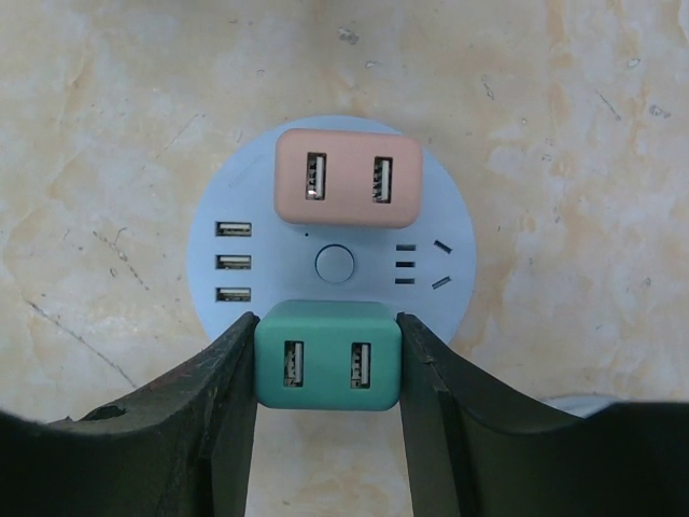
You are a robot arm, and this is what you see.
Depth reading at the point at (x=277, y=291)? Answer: 17 centimetres
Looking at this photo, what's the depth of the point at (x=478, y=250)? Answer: 21 centimetres
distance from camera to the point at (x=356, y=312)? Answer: 14 centimetres
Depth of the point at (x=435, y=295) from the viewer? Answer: 18 centimetres
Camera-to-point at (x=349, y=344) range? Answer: 12 centimetres
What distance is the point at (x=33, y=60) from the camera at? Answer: 18 centimetres
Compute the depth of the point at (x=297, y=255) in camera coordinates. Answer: 17 centimetres
